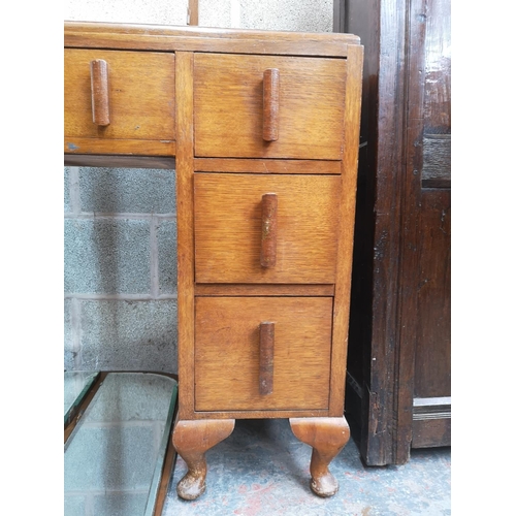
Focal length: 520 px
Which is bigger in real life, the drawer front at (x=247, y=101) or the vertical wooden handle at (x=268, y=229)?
the drawer front
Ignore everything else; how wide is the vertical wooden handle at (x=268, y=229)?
0.9 inches
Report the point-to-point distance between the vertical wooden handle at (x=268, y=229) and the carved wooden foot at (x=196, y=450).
15.4 inches
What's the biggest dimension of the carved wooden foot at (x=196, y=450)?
5.5 inches
